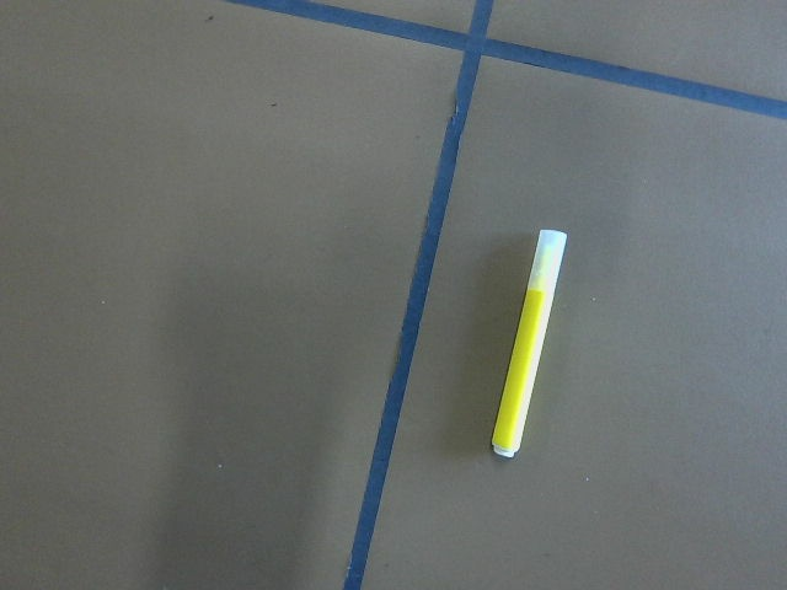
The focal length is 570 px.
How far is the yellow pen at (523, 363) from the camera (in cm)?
32.8
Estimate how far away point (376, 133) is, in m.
0.340
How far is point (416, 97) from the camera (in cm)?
33.9
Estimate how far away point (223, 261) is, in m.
0.342
